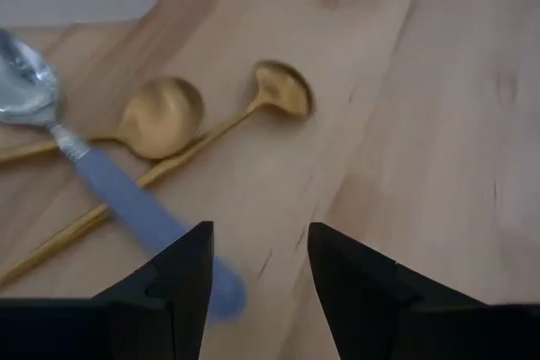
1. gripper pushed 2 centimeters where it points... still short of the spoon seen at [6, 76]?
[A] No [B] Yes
B
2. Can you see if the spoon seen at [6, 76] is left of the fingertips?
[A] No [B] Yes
B
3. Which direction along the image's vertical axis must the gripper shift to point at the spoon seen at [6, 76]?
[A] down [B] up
B
